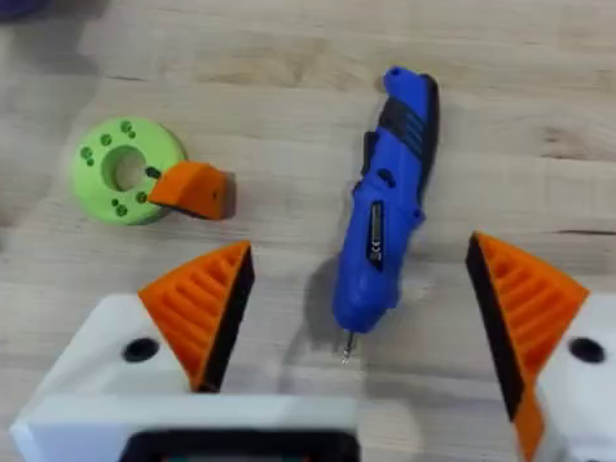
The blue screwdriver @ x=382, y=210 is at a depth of 0.340m.
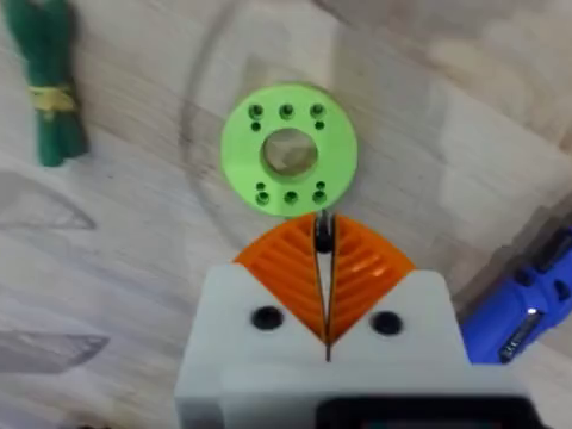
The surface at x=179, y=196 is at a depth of 0.320m.
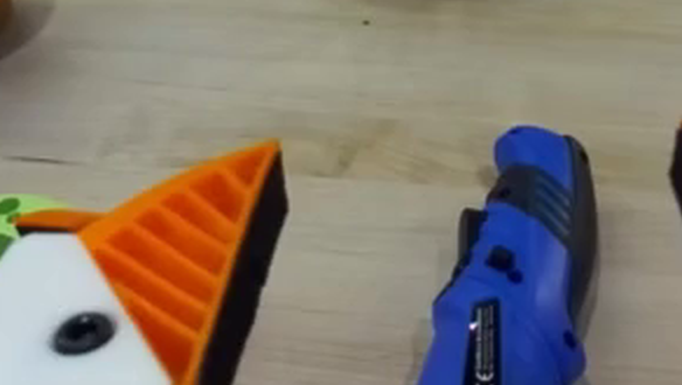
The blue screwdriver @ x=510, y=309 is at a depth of 0.300m.
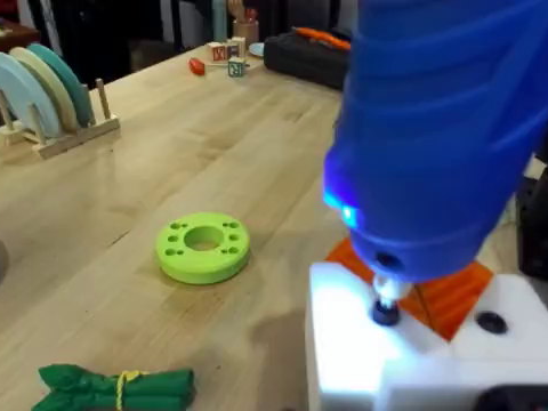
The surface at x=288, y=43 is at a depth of 0.849m.
